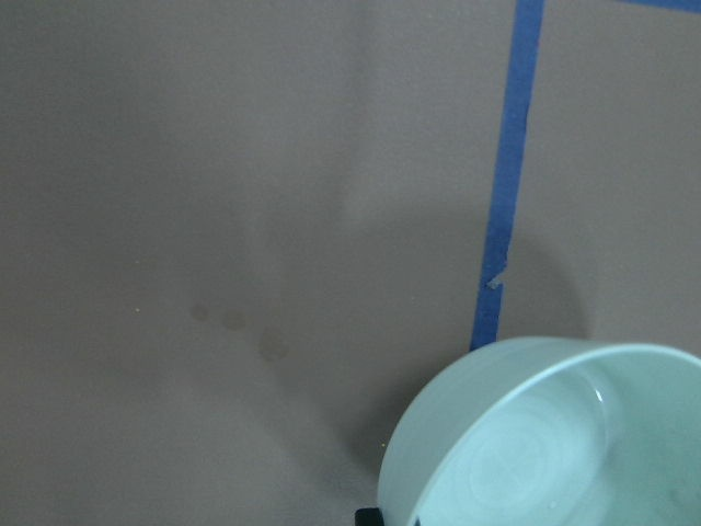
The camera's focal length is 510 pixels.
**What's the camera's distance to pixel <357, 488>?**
19.4 centimeters

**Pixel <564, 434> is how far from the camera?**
19.1 centimeters

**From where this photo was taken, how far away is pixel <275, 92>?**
15.9 centimeters

